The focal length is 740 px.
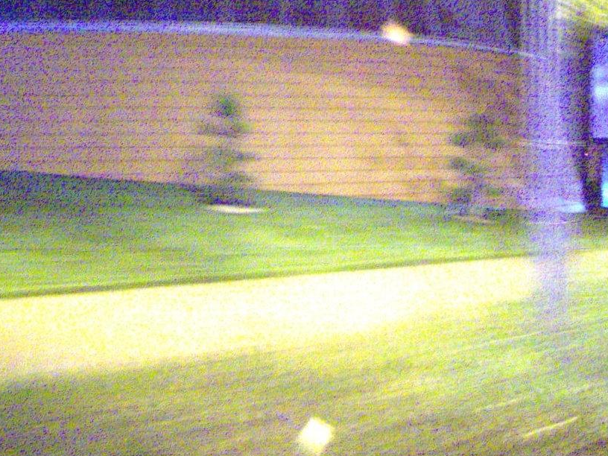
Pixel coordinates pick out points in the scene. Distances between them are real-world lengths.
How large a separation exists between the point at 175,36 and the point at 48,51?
9.70ft

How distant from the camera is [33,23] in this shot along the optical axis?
17.5 metres

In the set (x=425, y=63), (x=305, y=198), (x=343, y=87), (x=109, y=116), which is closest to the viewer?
(x=305, y=198)

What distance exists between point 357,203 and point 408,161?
3540 millimetres

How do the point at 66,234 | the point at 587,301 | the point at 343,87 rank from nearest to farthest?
1. the point at 587,301
2. the point at 66,234
3. the point at 343,87

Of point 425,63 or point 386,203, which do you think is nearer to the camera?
point 386,203

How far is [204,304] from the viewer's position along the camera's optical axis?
746 cm

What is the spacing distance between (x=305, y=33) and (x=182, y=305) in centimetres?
1245

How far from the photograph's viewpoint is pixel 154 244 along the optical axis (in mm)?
10418

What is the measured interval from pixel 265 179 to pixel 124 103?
3.72m

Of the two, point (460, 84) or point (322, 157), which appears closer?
point (322, 157)

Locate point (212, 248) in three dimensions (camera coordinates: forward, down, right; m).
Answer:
(10.65, 0.28, -1.30)

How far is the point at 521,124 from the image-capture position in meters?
21.6

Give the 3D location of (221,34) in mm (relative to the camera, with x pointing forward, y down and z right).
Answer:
(17939, -4547, -2007)

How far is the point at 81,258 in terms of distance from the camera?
934 cm

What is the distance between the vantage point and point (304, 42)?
60.7 ft

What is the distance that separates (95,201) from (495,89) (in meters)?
12.7

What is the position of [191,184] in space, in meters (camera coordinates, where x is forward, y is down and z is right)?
(16.47, -0.94, -2.47)

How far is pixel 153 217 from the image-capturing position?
39.9 ft

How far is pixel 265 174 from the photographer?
58.0 feet

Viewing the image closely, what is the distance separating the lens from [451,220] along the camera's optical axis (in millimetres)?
15137

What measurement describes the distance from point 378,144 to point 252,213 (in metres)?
6.30

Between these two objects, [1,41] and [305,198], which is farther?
[1,41]
